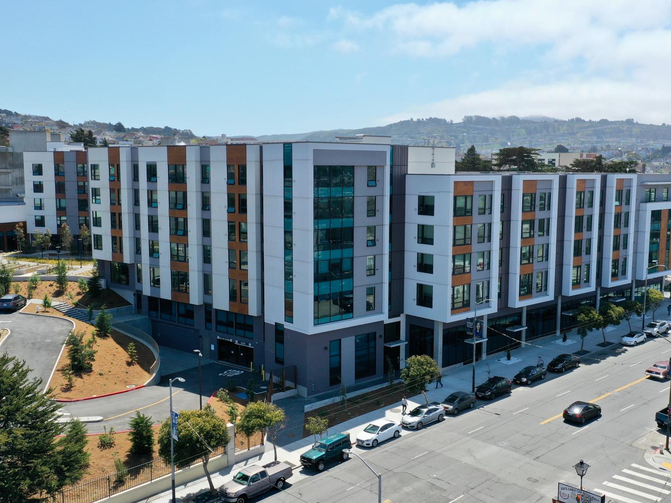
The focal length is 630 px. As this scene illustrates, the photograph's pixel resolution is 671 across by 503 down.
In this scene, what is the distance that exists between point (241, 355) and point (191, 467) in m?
23.5

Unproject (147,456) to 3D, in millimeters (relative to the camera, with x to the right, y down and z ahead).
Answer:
(-12139, 13239, 41039)

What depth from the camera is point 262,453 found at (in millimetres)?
44958

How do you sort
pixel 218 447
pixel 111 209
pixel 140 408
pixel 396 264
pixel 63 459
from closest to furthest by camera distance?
pixel 63 459, pixel 218 447, pixel 140 408, pixel 396 264, pixel 111 209

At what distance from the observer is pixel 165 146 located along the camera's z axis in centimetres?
6852

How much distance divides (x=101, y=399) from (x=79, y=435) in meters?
16.9

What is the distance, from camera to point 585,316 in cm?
6691

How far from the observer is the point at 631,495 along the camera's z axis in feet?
123

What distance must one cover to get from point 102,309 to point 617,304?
194 ft

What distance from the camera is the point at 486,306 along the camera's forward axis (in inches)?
2461

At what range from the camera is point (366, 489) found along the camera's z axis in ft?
129

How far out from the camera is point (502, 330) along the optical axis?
67.8 m

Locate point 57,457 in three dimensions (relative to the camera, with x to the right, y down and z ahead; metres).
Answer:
(-14.53, 10.77, 33.29)

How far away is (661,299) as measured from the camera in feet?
256

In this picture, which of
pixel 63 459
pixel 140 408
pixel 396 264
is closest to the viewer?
pixel 63 459

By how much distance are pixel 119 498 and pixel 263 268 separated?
86.9 feet

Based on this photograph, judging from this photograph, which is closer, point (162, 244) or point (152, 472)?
point (152, 472)

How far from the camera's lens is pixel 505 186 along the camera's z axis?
64.6m

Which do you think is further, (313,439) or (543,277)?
(543,277)

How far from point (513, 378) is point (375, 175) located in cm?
2318

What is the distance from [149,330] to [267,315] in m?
19.7

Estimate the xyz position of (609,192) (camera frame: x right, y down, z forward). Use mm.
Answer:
(33179, -7149, 75227)
